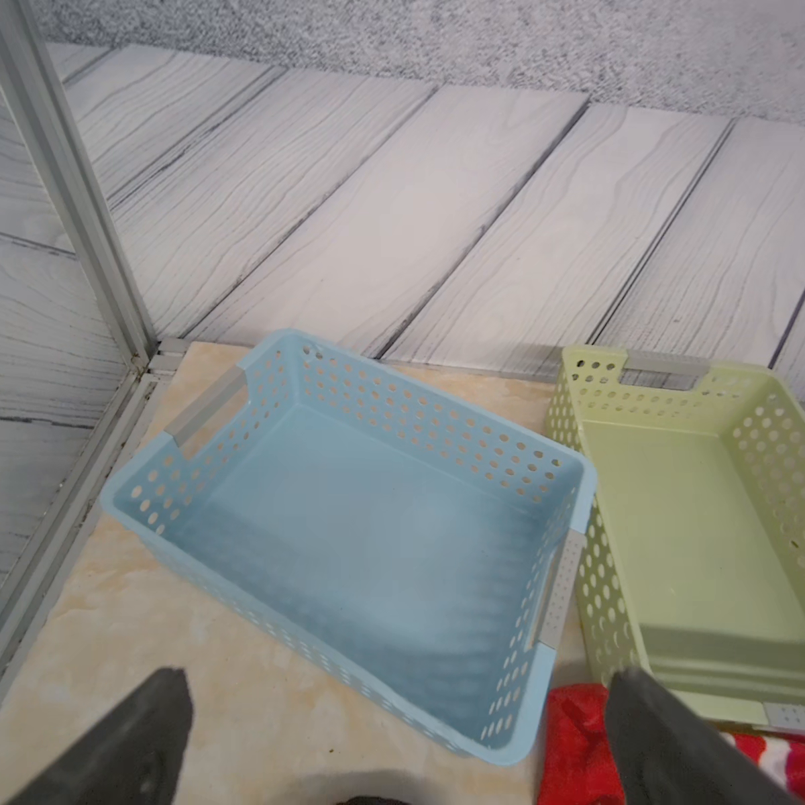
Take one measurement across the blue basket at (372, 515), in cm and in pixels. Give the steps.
True size ~ 28.9 cm
Edge pixels: (197, 400), (560, 631)
Size in the image = sqrt((560 - 197)**2 + (631 - 400)**2) = 430 px
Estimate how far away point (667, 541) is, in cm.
39.4
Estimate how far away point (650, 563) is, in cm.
37.9
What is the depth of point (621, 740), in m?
0.086
